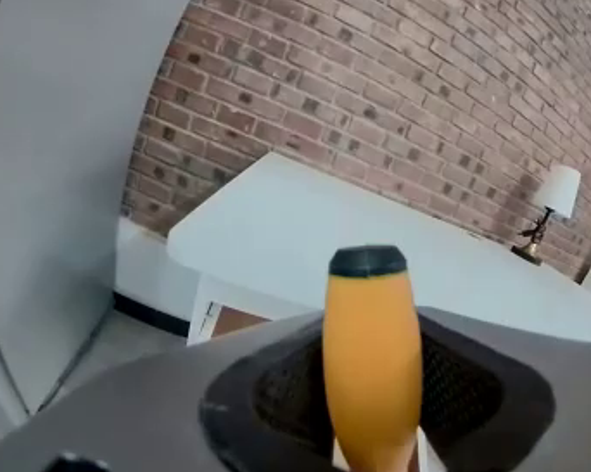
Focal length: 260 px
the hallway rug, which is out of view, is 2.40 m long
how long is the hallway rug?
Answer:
2.40 m long
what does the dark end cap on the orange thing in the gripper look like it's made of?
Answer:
it looks like it's made of plastic or rubber.
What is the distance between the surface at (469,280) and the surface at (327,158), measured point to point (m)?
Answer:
They're about 0.536 m apart.
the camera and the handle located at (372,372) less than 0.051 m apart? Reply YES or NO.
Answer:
NO
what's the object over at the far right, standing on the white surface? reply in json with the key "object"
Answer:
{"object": "table lamp"}
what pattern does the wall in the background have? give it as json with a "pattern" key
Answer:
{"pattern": "brick"}
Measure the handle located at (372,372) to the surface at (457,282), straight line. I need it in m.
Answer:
About 0.362 m apart.
